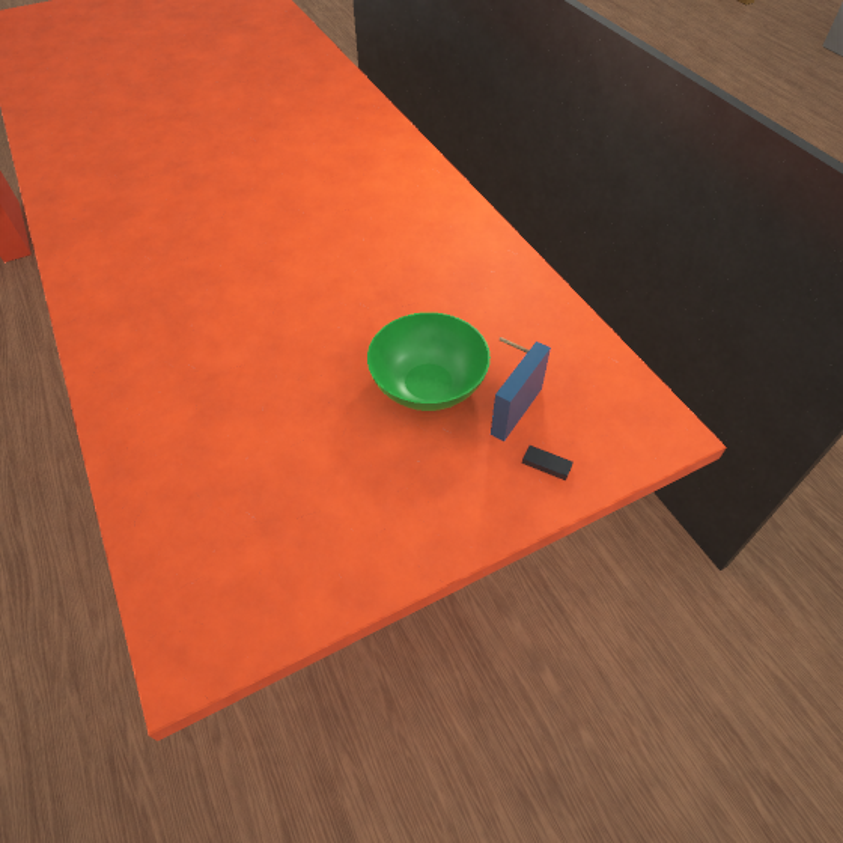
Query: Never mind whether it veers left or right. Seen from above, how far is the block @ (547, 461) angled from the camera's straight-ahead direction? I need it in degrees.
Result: 62
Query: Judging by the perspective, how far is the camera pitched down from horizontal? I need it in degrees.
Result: 53
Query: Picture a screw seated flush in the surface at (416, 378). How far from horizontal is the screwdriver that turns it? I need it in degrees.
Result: 90
